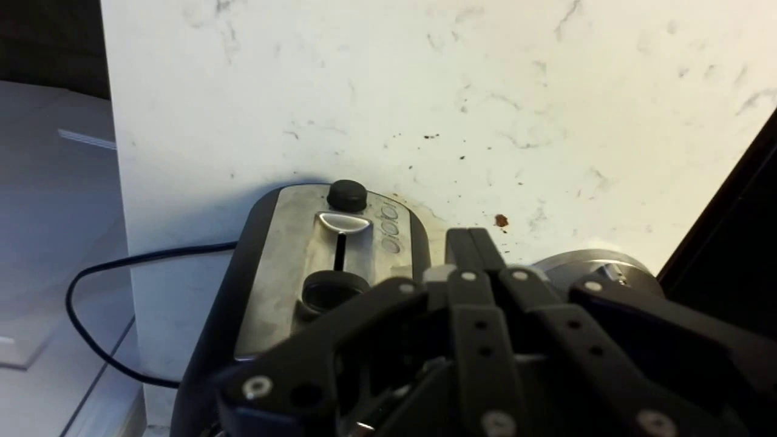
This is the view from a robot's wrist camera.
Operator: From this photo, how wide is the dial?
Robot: 2.7 centimeters.
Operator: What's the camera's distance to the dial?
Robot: 31.5 centimeters.
